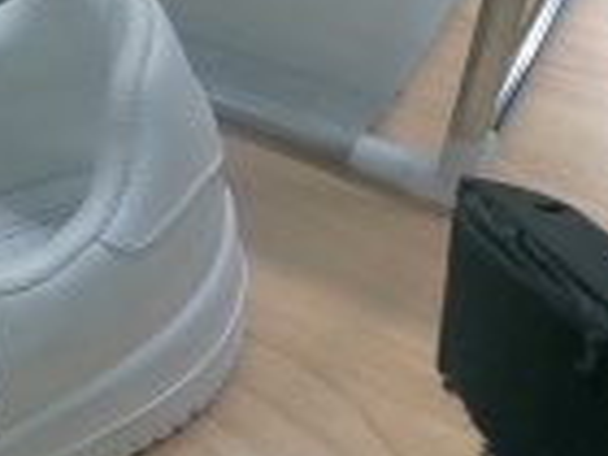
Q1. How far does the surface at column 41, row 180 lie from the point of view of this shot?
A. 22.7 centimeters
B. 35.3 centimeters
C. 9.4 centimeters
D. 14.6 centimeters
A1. A

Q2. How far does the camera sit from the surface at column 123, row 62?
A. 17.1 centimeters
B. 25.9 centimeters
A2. A

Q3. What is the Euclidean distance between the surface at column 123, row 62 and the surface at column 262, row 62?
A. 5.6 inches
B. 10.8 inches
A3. A

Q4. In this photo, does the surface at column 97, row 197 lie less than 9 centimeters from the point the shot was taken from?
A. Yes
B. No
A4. B

